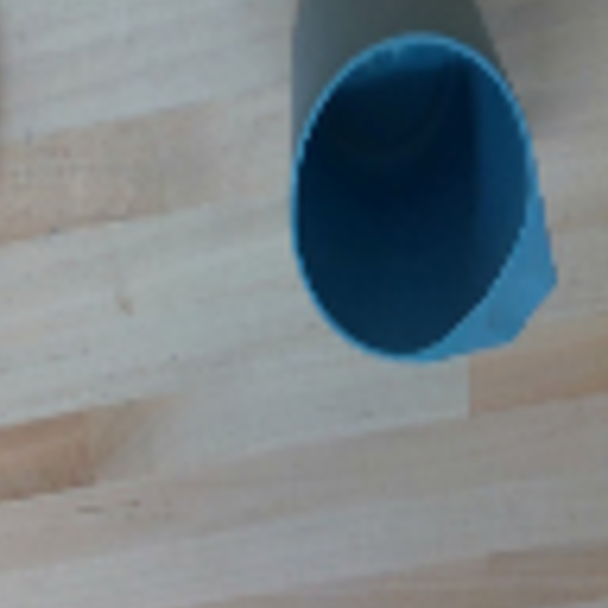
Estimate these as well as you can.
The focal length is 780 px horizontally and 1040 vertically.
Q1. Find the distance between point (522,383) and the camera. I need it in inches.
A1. 16

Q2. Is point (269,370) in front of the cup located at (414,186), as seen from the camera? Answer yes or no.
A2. no

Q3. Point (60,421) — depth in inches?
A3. 16

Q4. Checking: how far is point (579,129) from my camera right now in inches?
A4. 14

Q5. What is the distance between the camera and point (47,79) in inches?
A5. 13

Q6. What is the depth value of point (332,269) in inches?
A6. 11

